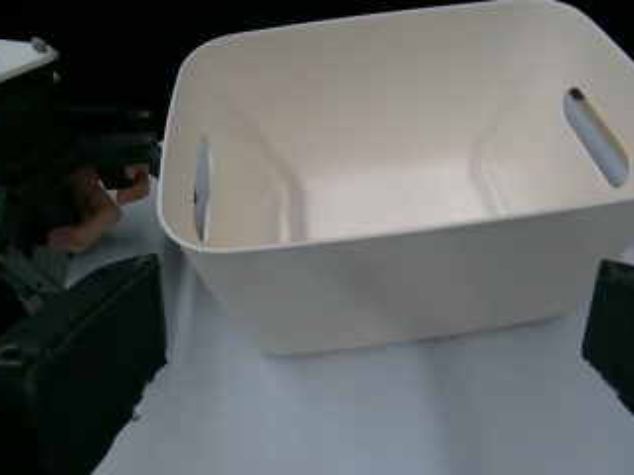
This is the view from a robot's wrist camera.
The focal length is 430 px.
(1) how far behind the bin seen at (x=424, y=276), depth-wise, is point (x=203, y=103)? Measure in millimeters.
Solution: 74 mm
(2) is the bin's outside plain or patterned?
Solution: Plain, no visible pattern
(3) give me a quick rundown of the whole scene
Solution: An empty off-white bin with oval handle cutouts sits on a pale surface against a black background. Dark gripper jaws show at the lower left and right edges. At the left, someone's fingers are visible on a dark mechanical device.
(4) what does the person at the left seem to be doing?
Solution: Holding a dark gripper device
